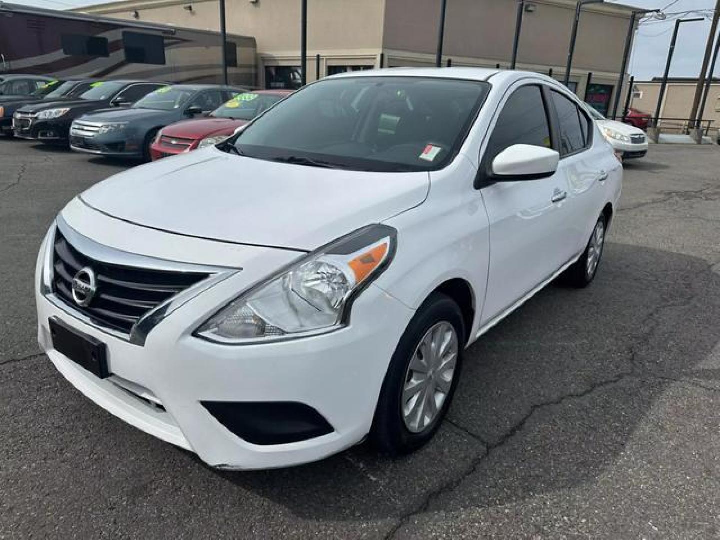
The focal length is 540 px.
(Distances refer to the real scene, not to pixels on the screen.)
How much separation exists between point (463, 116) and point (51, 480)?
2.50 m

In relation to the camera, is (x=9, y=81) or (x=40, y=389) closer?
(x=40, y=389)

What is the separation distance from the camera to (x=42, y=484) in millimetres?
2160

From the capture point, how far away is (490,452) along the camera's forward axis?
8.13 ft

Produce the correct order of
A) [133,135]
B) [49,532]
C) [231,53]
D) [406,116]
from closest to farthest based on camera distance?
[49,532] → [406,116] → [133,135] → [231,53]

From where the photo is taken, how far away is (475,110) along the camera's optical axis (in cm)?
283

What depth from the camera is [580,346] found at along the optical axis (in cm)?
359

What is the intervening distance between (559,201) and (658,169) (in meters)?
12.1

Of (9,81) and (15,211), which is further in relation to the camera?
(9,81)

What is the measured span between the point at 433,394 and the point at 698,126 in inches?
1129

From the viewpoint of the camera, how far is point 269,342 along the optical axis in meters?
1.78

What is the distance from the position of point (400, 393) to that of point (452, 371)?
1.62 ft

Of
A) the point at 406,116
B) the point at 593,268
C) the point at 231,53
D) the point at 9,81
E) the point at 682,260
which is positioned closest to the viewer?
the point at 406,116

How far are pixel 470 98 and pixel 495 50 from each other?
2695 centimetres

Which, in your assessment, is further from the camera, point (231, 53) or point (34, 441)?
point (231, 53)

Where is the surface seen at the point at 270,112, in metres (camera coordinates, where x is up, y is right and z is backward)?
(1.04, -0.59, -3.59)

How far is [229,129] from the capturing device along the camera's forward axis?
7.95 meters

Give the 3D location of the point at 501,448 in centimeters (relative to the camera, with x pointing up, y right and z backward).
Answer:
(-82, 65, -250)

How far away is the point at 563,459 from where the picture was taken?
8.04ft

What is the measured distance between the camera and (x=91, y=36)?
1802 centimetres

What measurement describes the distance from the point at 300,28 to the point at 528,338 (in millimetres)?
25295

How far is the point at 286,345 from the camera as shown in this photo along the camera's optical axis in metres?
1.78

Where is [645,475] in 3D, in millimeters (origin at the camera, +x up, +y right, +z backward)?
(-895, 1246, -2373)
